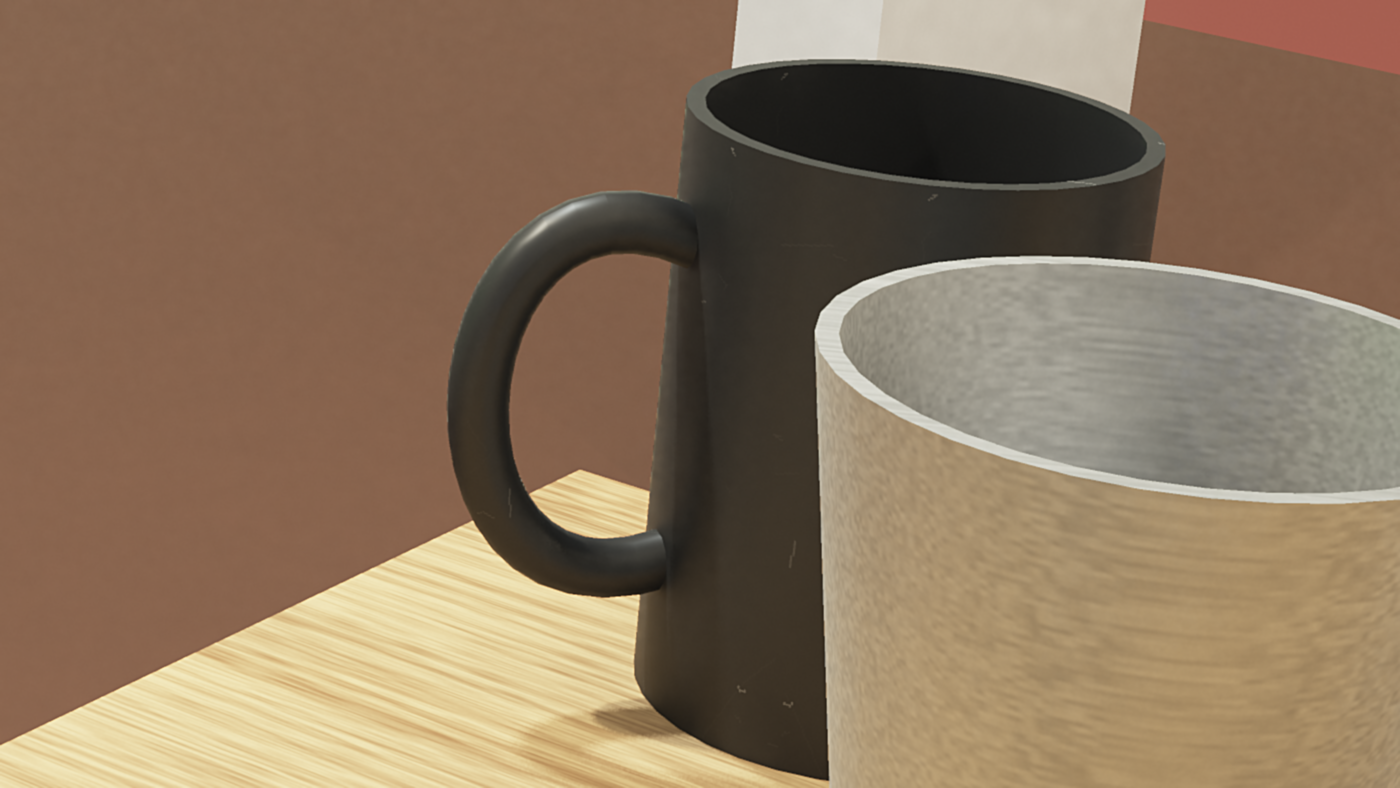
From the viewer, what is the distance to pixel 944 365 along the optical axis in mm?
435

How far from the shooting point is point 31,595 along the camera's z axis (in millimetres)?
2651

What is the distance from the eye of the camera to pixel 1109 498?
0.36 m

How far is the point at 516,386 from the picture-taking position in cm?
323.9

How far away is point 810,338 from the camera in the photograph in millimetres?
485

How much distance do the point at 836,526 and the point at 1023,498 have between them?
0.04 meters

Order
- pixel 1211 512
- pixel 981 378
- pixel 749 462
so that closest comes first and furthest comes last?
pixel 1211 512
pixel 981 378
pixel 749 462

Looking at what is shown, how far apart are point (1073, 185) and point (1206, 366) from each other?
49mm

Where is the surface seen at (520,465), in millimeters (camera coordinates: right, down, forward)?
(-170, 68, 3033)

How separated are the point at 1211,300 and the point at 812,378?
0.235 ft

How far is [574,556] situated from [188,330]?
2.84 m

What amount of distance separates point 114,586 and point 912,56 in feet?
2.69

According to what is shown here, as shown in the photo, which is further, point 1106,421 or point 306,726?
point 306,726

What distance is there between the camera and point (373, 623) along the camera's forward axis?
54.8 centimetres

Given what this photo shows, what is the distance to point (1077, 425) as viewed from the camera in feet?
1.46

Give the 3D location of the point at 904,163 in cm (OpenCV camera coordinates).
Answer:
(3.5, -4.0, 54.8)

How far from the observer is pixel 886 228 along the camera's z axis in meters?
0.48

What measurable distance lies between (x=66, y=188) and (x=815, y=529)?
333.9cm

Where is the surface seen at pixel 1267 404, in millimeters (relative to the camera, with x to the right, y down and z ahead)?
(78, 1, 440)

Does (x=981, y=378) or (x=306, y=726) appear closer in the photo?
(x=981, y=378)

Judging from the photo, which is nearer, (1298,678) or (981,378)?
(1298,678)

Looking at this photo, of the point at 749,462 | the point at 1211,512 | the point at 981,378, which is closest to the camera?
the point at 1211,512

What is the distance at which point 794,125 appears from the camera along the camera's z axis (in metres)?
0.54
